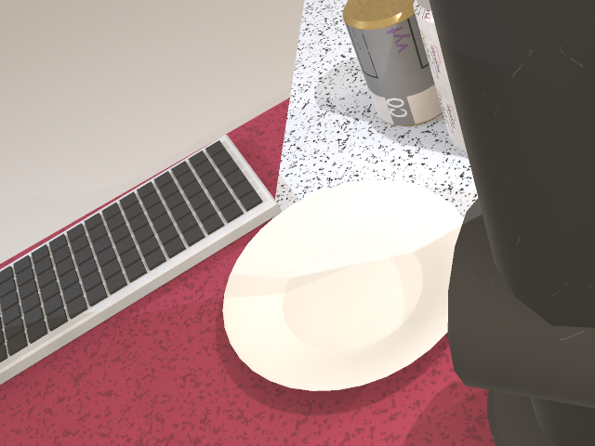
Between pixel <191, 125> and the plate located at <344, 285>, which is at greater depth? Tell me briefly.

Pixel <191, 125> is further away.

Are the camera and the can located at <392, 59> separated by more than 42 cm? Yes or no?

Yes.

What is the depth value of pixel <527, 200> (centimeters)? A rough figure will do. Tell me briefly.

It's 25 cm away.

